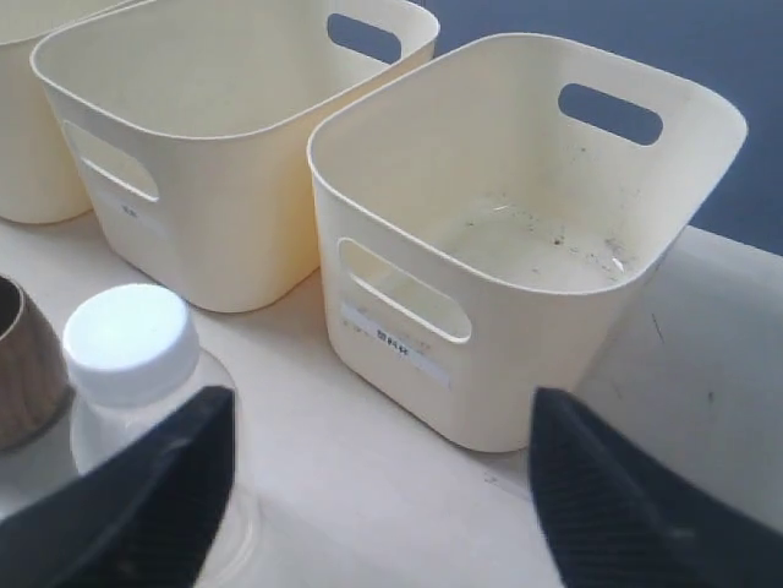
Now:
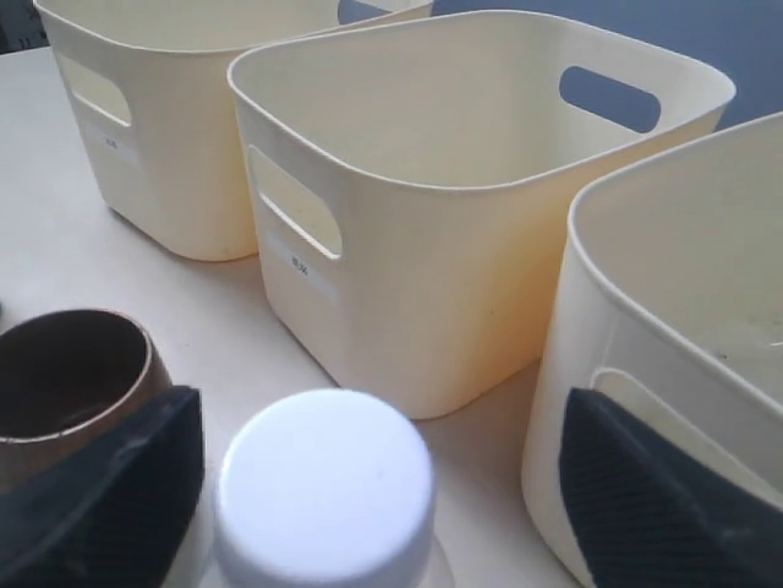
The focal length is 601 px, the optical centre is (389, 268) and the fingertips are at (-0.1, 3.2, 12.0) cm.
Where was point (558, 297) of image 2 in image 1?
[315, 203]
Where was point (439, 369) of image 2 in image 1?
[254, 270]
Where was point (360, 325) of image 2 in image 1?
[186, 248]
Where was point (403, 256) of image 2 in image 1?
[204, 191]
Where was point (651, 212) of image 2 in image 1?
[377, 133]
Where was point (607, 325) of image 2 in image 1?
[334, 212]
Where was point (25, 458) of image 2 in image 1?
out of view
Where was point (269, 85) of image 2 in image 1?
[71, 67]
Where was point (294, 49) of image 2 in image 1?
[88, 29]
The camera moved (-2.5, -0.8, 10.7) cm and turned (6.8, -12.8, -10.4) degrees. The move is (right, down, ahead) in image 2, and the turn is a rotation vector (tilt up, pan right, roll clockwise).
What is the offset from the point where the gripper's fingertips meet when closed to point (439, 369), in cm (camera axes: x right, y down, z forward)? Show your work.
In image 1: (254, 270)
Lens distortion: small
With the camera's turn undone = (254, 270) rotated by (-6.8, 12.8, 10.4) degrees = (385, 329)
Disparity in x = 385 - 439 = -54 px
Pixels from centre = 385 - 389 = -4 px
Depth = (focal length * move right - pixels from centre * move ahead) / disparity = (601 * (-2.5) - (-4) * 10.7) / (-54) = (-1502.5 - (-42.8)) / (-54) = -1459.7 / (-54) = 27.0 cm
Right of the camera = (x - centre x) * depth / focal length = (439 - 389) * 27.0 / 601 = 2.2 cm
Down from the camera = (y - centre y) * depth / focal length = (369 - 268) * 27.0 / 601 = 4.5 cm
From the fingertips = (right, down, depth) - fingertips = (2.2, 4.5, 27.0) - (-0.1, 3.2, 12.0) = (2.3, 1.3, 15.0) cm
Between the fingers? no
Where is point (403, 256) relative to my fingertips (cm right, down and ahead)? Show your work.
In image 1: (204, 191)
Lens distortion: small
With the camera's turn undone = (204, 191) rotated by (-6.8, 12.8, 10.4) degrees = (354, 246)
Disparity in x = 354 - 403 = -49 px
Pixels from centre = 354 - 389 = -35 px
Depth = (focal length * move right - pixels from centre * move ahead) / disparity = (601 * (-2.5) - (-35) * 10.7) / (-49) = (-1502.5 - (-374.5)) / (-49) = -1128 / (-49) = 23.0 cm
Right of the camera = (x - centre x) * depth / focal length = (403 - 389) * 23.0 / 601 = 0.5 cm
Down from the camera = (y - centre y) * depth / focal length = (256 - 268) * 23.0 / 601 = -0.5 cm
From the fingertips = (right, down, depth) - fingertips = (0.5, -0.5, 23.0) - (-0.1, 3.2, 12.0) = (0.6, -3.7, 11.0) cm
Between the fingers? no
